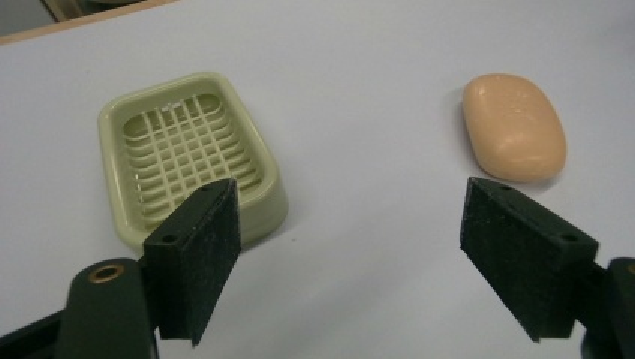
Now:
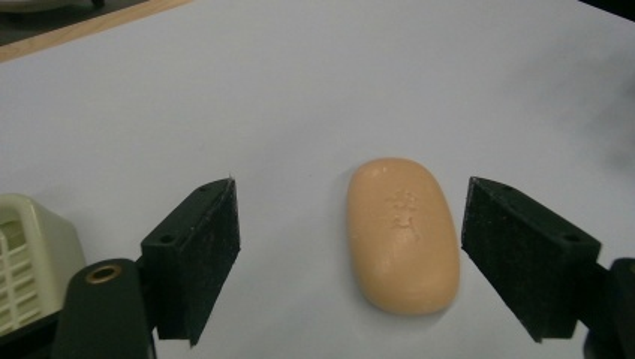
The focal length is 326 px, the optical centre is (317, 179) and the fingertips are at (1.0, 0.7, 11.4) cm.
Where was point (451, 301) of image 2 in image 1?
[559, 172]
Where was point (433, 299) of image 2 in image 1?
[544, 168]
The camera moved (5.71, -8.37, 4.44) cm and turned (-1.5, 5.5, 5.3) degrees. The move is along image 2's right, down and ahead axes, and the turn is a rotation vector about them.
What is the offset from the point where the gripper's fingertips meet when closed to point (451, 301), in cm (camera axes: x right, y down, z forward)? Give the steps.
Match in image 1: (559, 172)
Lens distortion: small
Without the rotation = (559, 172) rotated by (1.5, -5.5, -5.3) degrees = (512, 145)
Disparity in y = 145 - 301 = -156 px
Pixels from centre = 145 - 179 = -34 px
Depth = (focal length × move down - pixels from centre × move ahead) / disparity = (326 × (-8.37) - (-34) × 4.44) / (-156) = (-2728.62 - (-150.96)) / (-156) = -2577.66 / (-156) = 16.5 cm
Right of the camera = (x - centre x) × depth / focal length = (451 - 317) × 16.5 / 326 = 6.8 cm
Down from the camera = (y - centre y) × depth / focal length = (301 - 179) × 16.5 / 326 = 6.2 cm
From the fingertips = (right, down, depth) - fingertips = (6.8, 6.2, 16.5) - (1.0, 0.7, 11.4) = (5.8, 5.5, 5.1) cm
Between the fingers? no
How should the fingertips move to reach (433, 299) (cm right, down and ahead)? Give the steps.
Match in image 1: (544, 168)
Lens distortion: small
Without the rotation = (544, 168) rotated by (1.5, -5.5, -5.3) degrees = (499, 142)
Disparity in y = 142 - 299 = -157 px
Pixels from centre = 142 - 179 = -37 px
Depth = (focal length × move down - pixels from centre × move ahead) / disparity = (326 × (-8.37) - (-37) × 4.44) / (-157) = (-2728.62 - (-164.28)) / (-157) = -2564.34 / (-157) = 16.3 cm
Right of the camera = (x - centre x) × depth / focal length = (433 - 317) × 16.3 / 326 = 5.8 cm
Down from the camera = (y - centre y) × depth / focal length = (299 - 179) × 16.3 / 326 = 6.0 cm
From the fingertips = (right, down, depth) - fingertips = (5.8, 6.0, 16.3) - (1.0, 0.7, 11.4) = (4.8, 5.3, 4.9) cm
Between the fingers? no
